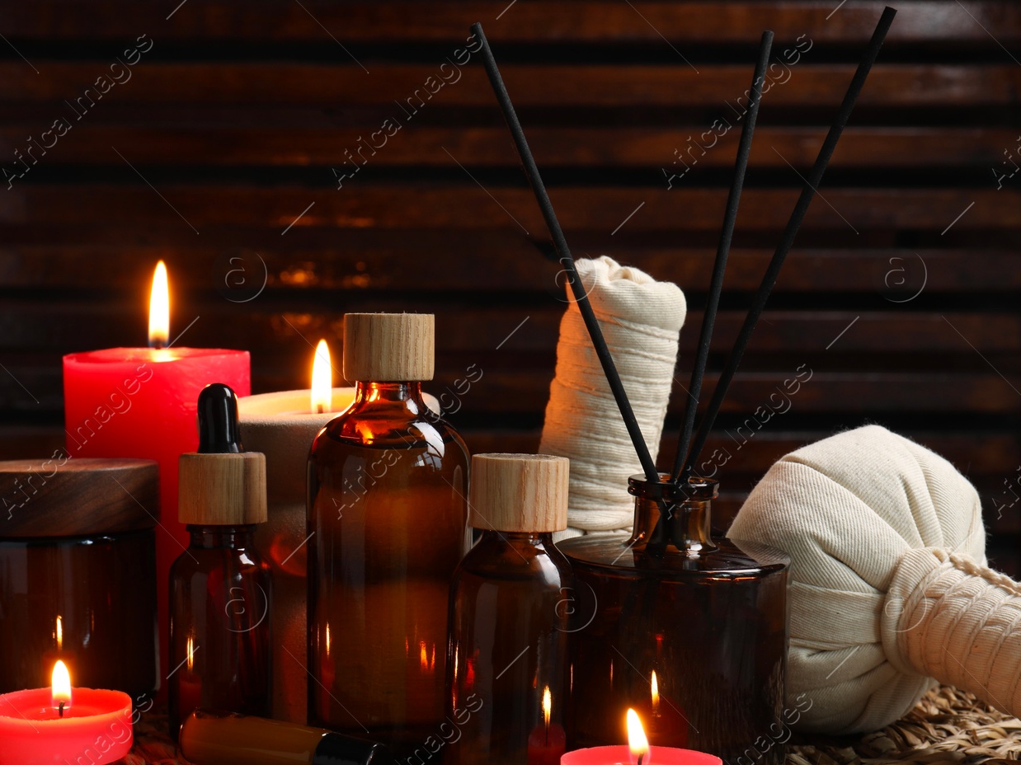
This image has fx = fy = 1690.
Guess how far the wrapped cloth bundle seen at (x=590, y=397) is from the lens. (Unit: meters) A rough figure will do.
0.51

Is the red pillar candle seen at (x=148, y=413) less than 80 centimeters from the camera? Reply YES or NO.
YES

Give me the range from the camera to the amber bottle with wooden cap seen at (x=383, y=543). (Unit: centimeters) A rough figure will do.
46

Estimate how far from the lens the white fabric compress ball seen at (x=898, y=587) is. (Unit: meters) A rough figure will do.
0.49

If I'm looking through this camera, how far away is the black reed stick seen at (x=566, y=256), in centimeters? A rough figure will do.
46

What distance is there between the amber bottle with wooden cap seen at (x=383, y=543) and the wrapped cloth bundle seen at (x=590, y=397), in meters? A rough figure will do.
0.09

